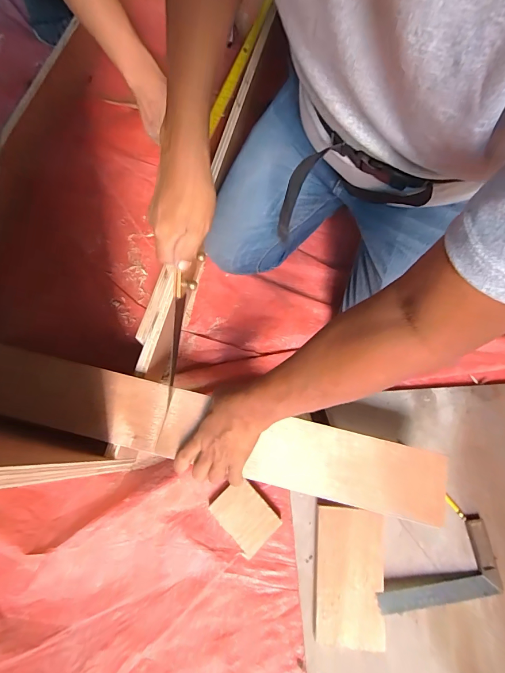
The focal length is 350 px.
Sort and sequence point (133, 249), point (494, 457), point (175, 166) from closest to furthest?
point (175, 166), point (494, 457), point (133, 249)

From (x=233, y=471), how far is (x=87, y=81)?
963 mm

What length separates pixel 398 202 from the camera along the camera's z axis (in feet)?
1.266

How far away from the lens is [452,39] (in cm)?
16.9

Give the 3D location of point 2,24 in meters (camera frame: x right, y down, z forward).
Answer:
(-0.656, -0.819, 0.913)

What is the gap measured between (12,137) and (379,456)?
92.5cm

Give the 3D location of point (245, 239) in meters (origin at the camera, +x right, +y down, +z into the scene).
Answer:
(-0.011, -0.167, 0.595)

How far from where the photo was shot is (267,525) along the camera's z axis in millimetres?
569

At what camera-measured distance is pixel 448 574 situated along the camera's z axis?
552mm

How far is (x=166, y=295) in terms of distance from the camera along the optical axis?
60.1 centimetres

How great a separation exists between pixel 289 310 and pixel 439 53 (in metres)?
0.524

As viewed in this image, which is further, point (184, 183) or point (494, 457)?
point (494, 457)

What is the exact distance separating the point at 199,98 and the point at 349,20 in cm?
19.6

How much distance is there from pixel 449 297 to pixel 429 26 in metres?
0.141

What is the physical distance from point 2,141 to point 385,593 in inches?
42.01

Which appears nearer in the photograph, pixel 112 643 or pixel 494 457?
pixel 112 643

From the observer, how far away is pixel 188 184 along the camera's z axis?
0.384m

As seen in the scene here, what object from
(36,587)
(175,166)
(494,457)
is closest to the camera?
(175,166)

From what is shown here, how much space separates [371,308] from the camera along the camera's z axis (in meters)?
0.308

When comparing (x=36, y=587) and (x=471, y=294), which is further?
(x=36, y=587)

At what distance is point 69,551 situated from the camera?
527 mm

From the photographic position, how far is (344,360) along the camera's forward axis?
0.312 metres

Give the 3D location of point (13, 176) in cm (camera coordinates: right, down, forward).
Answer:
(-49.3, -32.9, 71.7)
